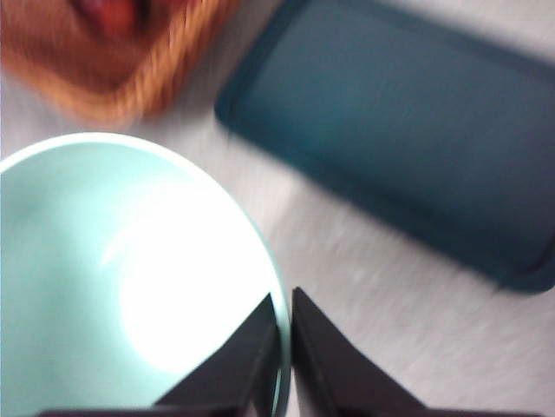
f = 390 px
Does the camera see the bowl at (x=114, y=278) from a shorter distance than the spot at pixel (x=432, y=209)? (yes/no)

yes

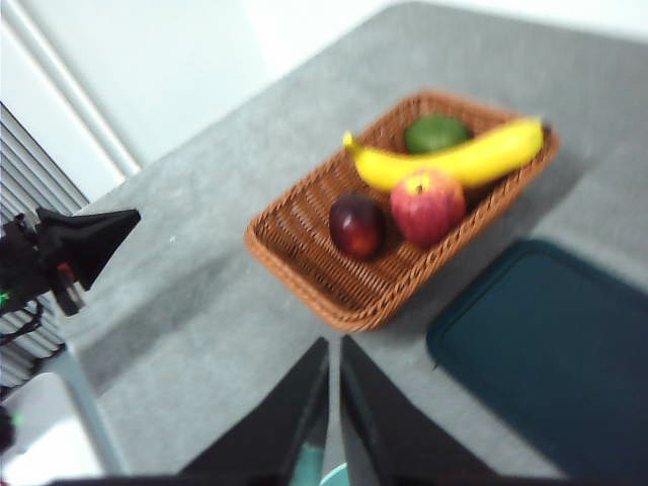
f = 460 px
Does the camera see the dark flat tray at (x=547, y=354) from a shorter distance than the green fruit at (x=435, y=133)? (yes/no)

yes

